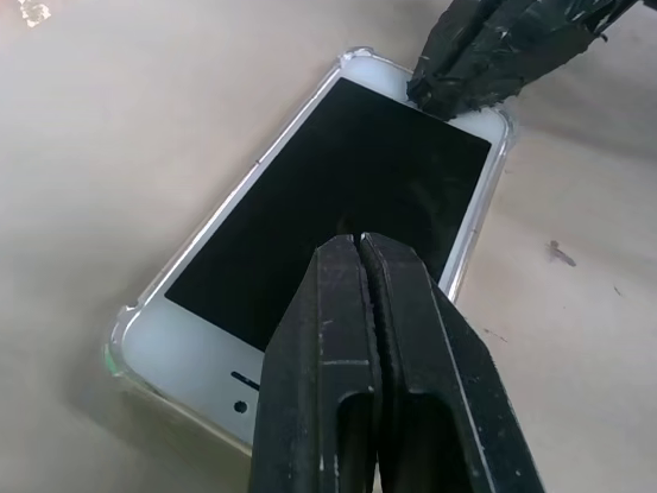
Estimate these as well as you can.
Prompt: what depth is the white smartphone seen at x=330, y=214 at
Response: That's 111 millimeters.

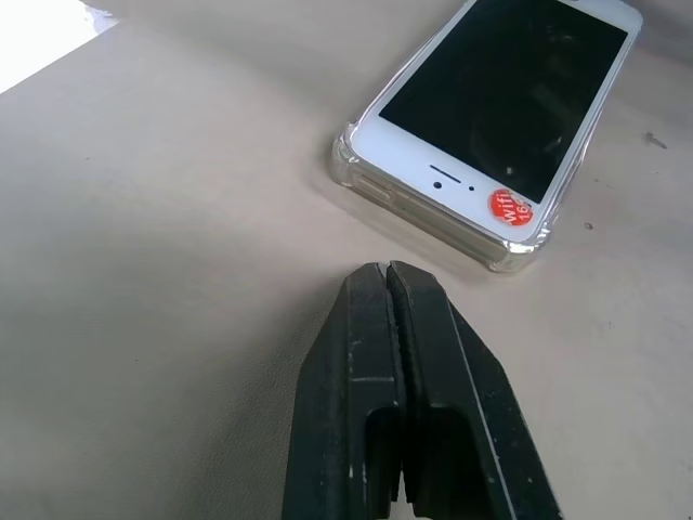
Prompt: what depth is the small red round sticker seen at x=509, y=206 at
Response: That's 110 millimeters.

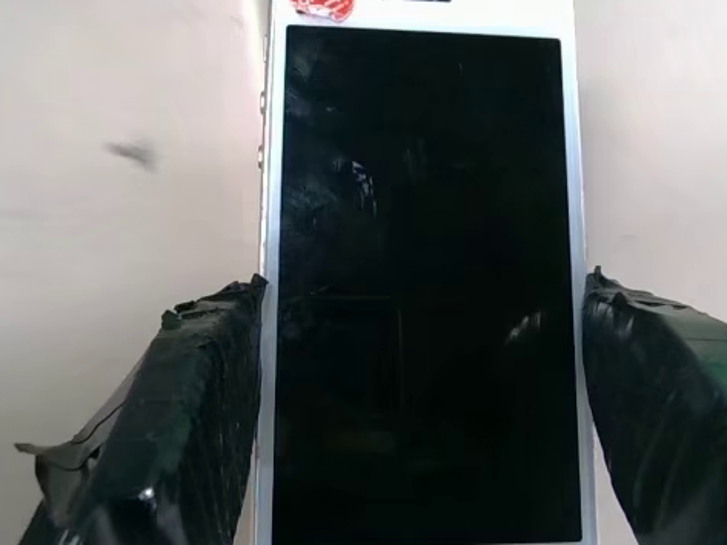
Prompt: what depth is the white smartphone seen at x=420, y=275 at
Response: That's 98 millimeters.

